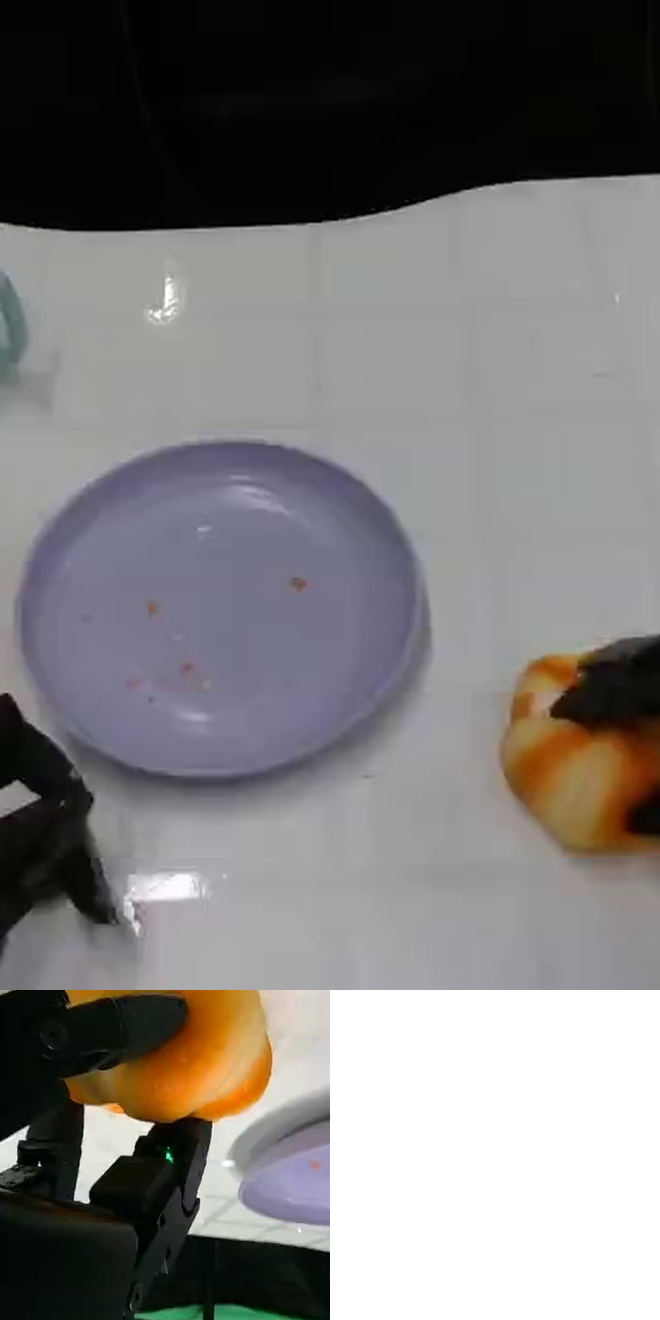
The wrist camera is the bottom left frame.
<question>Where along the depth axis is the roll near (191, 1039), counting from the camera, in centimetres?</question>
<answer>11.6 cm.</answer>
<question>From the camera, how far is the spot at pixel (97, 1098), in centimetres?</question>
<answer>About 13.2 cm from the camera.</answer>
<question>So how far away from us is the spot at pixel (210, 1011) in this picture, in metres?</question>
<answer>Maybe 0.117 m.</answer>
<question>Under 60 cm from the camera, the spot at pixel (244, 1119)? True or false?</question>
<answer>True.</answer>
